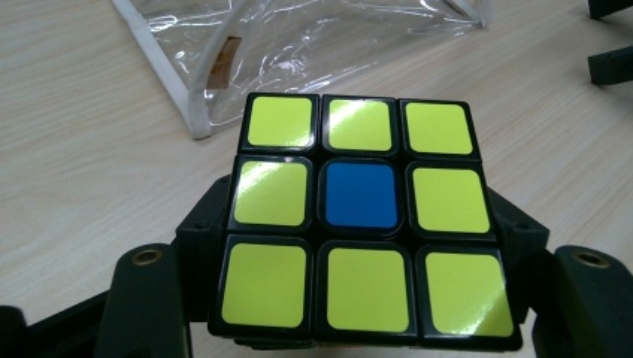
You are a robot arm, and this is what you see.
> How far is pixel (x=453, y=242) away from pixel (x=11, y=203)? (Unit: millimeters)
199 millimeters
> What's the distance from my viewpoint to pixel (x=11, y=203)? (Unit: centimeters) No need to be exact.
16 centimeters
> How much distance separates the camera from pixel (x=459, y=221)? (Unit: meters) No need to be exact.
0.07 meters
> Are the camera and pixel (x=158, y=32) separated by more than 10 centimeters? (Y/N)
Y
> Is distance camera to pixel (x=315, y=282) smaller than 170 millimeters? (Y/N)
Y
